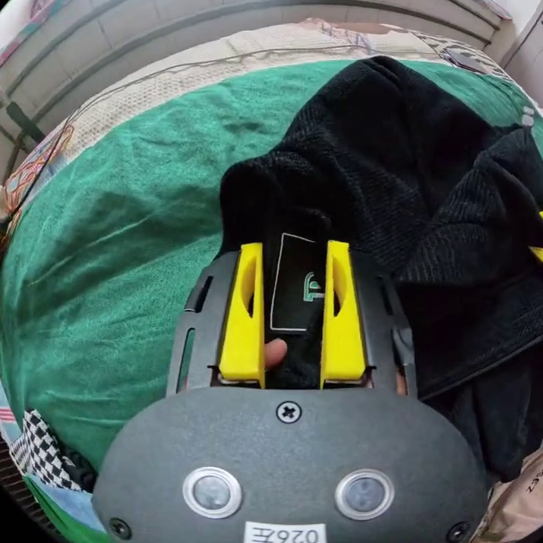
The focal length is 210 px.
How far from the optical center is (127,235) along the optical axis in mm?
194

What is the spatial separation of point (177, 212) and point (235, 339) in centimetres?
16.1

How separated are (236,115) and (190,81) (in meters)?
0.154

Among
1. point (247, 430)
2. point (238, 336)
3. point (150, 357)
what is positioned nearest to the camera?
point (247, 430)

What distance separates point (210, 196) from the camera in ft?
0.632

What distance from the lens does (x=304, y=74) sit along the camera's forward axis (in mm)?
205

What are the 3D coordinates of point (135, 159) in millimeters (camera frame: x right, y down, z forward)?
(-158, -121, 195)

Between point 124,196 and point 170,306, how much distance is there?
12.6 cm

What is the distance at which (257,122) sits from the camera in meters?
0.195

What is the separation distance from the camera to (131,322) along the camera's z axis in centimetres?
18.6

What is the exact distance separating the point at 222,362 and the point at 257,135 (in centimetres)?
21.0

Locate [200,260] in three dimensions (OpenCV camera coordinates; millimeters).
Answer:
(-65, -10, 194)

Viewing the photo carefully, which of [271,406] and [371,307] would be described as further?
[371,307]

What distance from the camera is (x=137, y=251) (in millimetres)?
196

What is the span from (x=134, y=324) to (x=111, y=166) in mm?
179

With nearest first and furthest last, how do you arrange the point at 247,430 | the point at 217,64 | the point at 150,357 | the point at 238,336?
the point at 247,430 → the point at 238,336 → the point at 150,357 → the point at 217,64

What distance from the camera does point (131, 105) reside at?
0.237 m

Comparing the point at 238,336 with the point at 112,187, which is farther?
the point at 112,187

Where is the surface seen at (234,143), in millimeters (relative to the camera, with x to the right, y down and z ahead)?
(-41, -129, 194)

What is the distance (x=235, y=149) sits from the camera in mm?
193

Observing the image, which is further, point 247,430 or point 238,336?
point 238,336

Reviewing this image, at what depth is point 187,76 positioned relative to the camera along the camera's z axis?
0.240 m

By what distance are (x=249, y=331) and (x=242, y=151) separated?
7.17 inches
